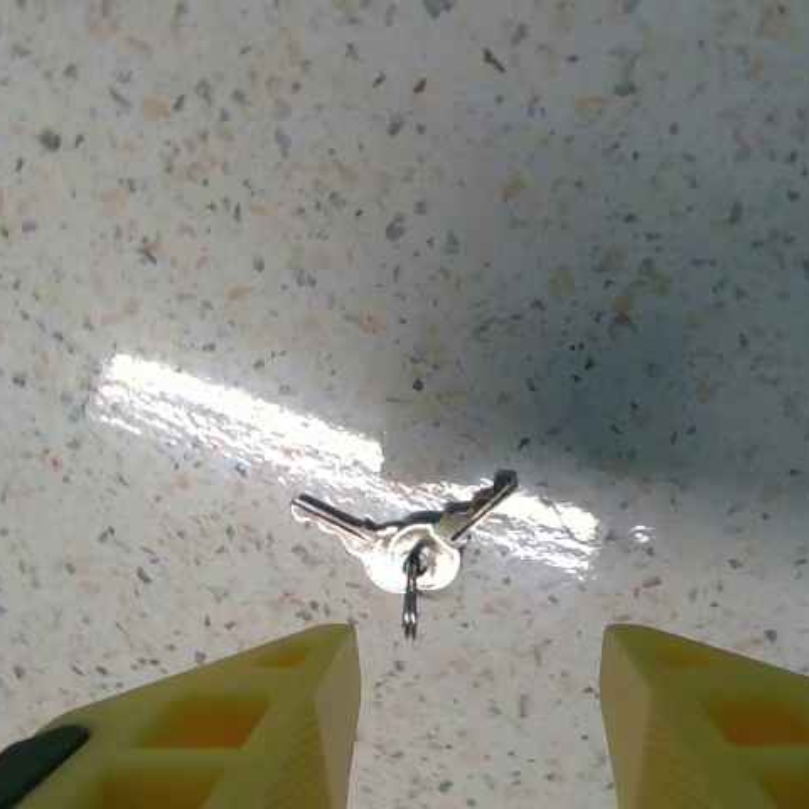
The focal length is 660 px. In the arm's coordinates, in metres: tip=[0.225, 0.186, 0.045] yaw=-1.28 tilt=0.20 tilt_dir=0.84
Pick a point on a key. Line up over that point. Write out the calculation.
Key: at (408, 543)
Where the gripper would land: (497, 535)
Gap right in the picture ≈ -0.019 m
Gap up in the picture ≈ -0.003 m
Picture right, in the arm's axes = (cos(yaw), sin(yaw)) = (cos(-1.28), sin(-1.28)) = (0.287, -0.958)
Picture up, in the arm's axes = (-sin(yaw), cos(yaw)) = (0.958, 0.287)
Move = gap right × picture right + gap up × picture up = -0.019 × (0.287, -0.958) + (-0.003) × (0.958, 0.287) = (-0.008, 0.017) m
Target = tip + move = (0.225, 0.186) + (-0.008, 0.017) = (0.217, 0.203) m
Distance to move = √((-0.008)² + 0.017²) = 0.019 m
Lined up before the move (within 0.02 m)? 0.019 < 0.02, so yes
